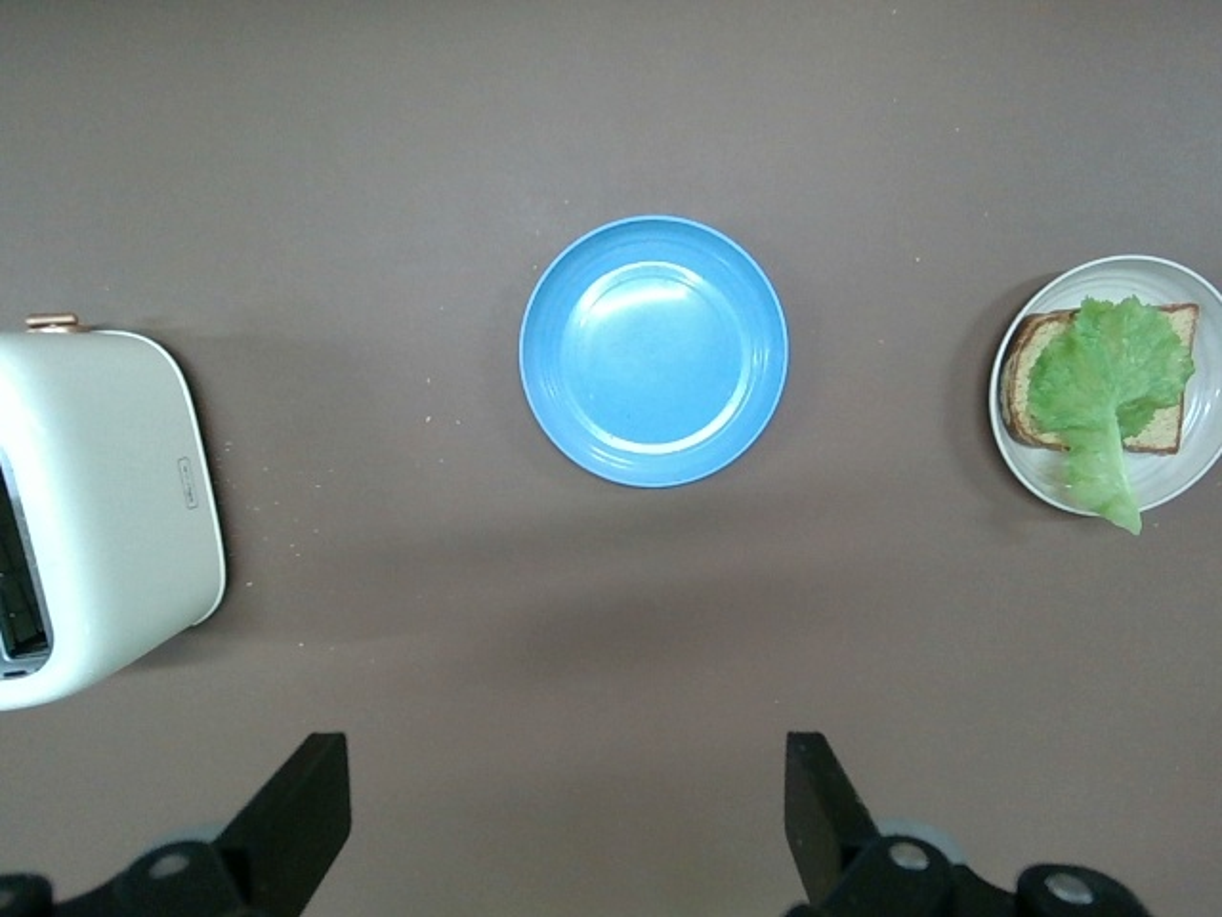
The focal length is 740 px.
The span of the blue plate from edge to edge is 20 cm.
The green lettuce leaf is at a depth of 52 cm.
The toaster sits 45 cm from the camera.
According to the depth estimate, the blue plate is 56 cm from the camera.
